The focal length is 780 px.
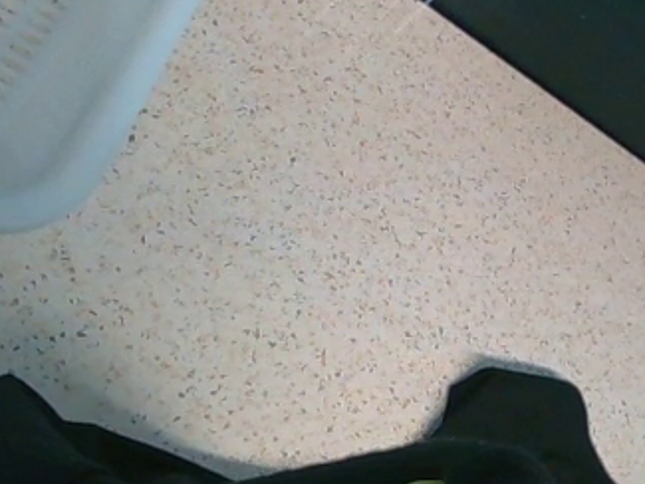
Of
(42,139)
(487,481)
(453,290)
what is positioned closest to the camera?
(487,481)

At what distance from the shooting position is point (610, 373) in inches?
21.36

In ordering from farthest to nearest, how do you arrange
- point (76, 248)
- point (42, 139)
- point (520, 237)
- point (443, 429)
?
1. point (520, 237)
2. point (443, 429)
3. point (76, 248)
4. point (42, 139)

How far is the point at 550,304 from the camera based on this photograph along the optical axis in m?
0.540

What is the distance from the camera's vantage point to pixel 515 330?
51.0cm

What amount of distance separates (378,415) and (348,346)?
4.2 cm

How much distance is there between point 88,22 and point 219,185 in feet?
0.340

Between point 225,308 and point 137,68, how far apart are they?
0.143 meters

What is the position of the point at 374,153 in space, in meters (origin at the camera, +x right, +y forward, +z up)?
(0.034, 0.507, 0.058)

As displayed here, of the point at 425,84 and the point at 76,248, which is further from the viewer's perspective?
the point at 425,84

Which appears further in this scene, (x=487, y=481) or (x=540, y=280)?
(x=540, y=280)

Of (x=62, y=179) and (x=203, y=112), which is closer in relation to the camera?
(x=62, y=179)

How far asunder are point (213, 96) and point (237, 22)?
61mm

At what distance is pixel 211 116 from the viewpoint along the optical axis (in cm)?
45.3

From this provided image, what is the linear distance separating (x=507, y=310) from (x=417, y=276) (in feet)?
0.247

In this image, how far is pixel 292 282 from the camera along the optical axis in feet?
1.431

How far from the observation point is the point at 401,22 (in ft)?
1.893

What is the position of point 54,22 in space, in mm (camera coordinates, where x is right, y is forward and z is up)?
(-135, 418, 112)

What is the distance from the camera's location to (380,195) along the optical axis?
0.496m

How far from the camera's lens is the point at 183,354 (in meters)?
0.388

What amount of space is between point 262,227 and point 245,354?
0.075 metres

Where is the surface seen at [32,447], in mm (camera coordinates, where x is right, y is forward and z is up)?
(-107, 308, -77)

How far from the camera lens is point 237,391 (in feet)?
1.292
